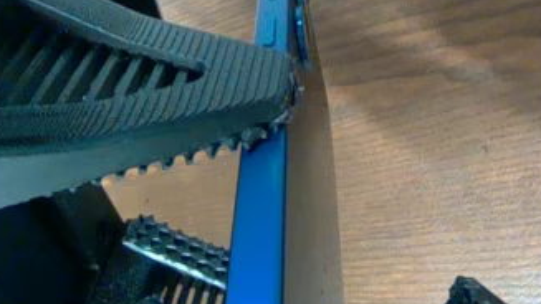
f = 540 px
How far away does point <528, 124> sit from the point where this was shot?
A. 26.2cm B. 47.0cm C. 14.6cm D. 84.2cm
A
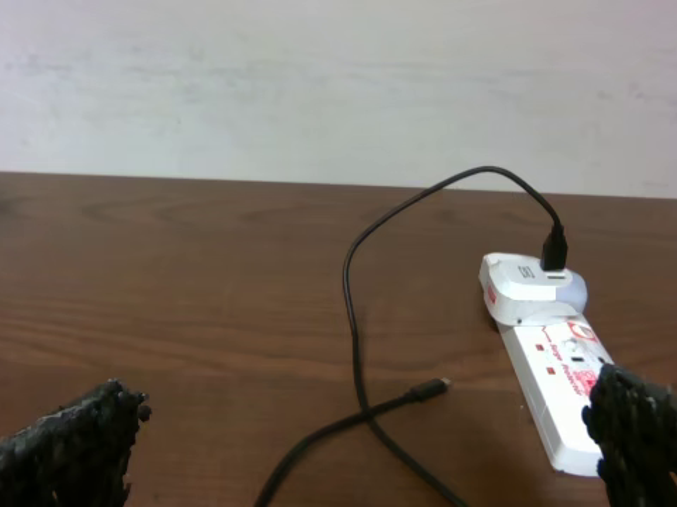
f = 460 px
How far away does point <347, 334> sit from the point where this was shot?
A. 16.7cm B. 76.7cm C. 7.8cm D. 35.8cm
D
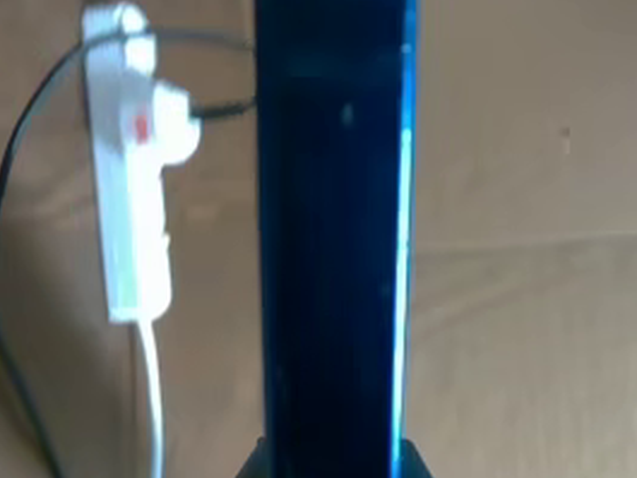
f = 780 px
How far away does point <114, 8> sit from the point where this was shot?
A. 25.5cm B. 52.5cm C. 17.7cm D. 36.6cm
B
